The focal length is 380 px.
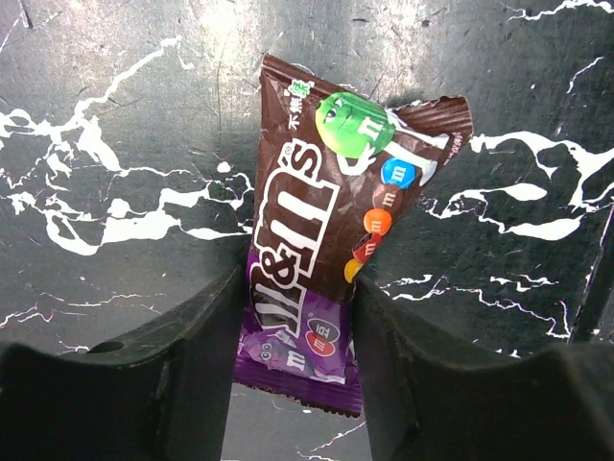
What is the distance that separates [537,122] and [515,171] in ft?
0.058

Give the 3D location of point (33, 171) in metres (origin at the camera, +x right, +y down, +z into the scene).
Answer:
(-0.097, -0.022, 0.135)

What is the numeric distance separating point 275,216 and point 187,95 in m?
0.053

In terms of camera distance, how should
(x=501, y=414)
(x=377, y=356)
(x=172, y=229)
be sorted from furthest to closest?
1. (x=172, y=229)
2. (x=377, y=356)
3. (x=501, y=414)

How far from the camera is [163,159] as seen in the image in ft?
0.437

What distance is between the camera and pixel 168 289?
0.153 metres

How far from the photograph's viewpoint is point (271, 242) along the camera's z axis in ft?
0.380

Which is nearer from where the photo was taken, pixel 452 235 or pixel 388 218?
pixel 388 218

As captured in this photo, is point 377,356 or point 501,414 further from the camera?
point 377,356

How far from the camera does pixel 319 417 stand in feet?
0.587

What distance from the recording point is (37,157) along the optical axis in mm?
133

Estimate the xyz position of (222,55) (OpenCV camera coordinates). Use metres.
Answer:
(-0.025, -0.057, 0.120)

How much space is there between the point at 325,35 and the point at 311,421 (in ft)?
0.542

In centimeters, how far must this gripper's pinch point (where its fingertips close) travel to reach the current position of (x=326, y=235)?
4.5

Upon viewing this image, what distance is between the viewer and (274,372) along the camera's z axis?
0.135m

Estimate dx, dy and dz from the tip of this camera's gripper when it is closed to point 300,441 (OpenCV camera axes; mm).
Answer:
(2, 84, 36)

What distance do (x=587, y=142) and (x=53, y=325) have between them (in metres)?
0.221

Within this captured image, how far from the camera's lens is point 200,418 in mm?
88

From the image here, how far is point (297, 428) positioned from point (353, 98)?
0.156 metres

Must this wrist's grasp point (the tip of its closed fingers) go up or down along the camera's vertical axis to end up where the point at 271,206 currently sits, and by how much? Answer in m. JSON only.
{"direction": "up", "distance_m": 0.027}

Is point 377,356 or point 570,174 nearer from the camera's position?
point 377,356

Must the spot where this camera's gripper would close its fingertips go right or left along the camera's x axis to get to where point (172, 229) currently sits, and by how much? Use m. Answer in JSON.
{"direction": "left", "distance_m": 0.047}

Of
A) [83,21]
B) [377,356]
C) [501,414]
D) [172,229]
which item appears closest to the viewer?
[501,414]

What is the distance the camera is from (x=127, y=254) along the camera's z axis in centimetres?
14.7

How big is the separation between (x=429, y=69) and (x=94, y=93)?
11.1 cm

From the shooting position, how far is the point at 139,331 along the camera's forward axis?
0.086 metres

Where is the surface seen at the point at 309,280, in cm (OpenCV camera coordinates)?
(0.3, 1.5, 11.8)
